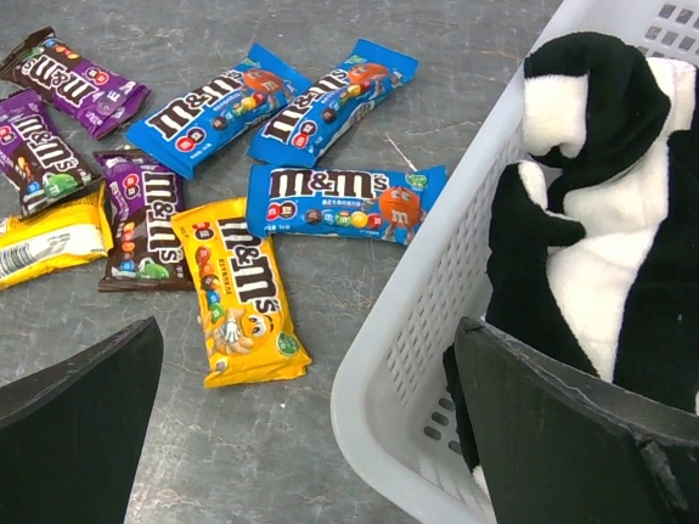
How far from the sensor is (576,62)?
0.277 metres

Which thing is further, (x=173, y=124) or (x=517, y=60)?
(x=517, y=60)

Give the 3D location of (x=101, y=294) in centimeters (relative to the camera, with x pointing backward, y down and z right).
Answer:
(-34.5, 2.2, -16.8)

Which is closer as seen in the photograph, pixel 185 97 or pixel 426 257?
pixel 426 257

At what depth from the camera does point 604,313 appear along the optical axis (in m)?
0.234

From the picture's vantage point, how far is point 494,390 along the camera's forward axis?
4.76 inches

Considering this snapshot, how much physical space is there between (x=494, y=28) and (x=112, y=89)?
1.043 ft

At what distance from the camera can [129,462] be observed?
0.119 meters

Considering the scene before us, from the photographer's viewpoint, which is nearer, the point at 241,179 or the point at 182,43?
the point at 241,179

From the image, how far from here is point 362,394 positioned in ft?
0.706

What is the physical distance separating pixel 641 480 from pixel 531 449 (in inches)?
1.34

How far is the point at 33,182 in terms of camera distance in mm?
350

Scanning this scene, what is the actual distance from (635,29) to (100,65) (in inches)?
15.93

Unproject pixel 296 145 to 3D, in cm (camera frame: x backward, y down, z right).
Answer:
(-36.8, -8.2, -3.8)

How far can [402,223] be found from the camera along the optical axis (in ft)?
1.148

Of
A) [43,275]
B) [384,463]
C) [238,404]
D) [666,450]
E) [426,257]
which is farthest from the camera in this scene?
[43,275]

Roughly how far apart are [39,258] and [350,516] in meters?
0.254

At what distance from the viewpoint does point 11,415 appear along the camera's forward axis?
0.248 feet

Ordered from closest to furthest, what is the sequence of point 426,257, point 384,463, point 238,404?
1. point 384,463
2. point 426,257
3. point 238,404

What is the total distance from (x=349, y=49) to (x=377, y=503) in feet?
1.142

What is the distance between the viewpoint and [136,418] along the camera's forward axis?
0.123 metres

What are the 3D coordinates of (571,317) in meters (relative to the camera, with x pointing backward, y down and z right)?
(-0.237, 0.025, 0.097)

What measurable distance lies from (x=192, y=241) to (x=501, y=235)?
19.0 cm
